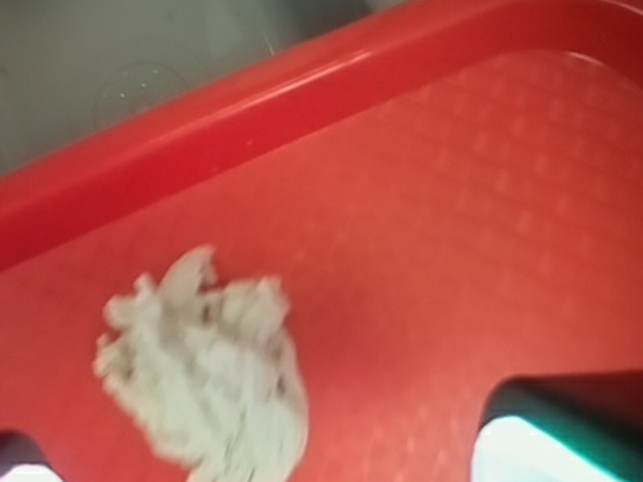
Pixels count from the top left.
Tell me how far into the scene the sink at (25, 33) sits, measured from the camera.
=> Approximately 0.179m.
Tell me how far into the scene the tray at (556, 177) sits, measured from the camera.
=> Approximately 0.131m.
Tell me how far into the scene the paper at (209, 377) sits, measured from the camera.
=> Approximately 0.098m.
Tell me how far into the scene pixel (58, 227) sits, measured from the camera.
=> Approximately 0.118m.
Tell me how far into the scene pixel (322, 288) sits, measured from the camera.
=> Approximately 0.124m.
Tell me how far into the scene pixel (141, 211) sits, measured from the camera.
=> Approximately 0.124m.
